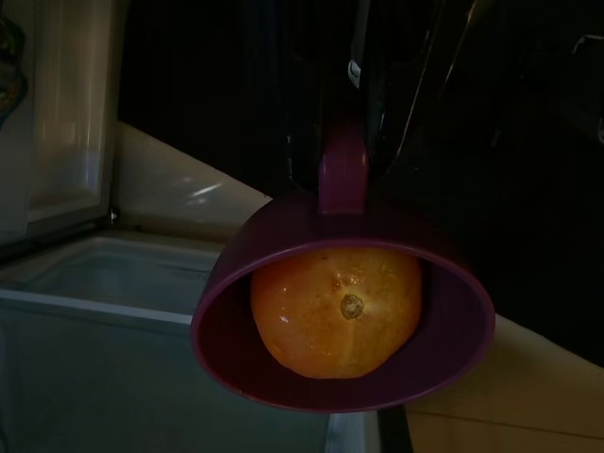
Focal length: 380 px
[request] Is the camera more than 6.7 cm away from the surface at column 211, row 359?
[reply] yes
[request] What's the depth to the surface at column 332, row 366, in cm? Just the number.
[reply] 11.9
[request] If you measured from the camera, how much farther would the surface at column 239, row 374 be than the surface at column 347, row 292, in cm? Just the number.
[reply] 2.4
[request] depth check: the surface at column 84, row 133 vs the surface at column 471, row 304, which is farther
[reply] surface at column 84, row 133
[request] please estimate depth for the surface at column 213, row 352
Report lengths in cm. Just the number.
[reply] 12.5
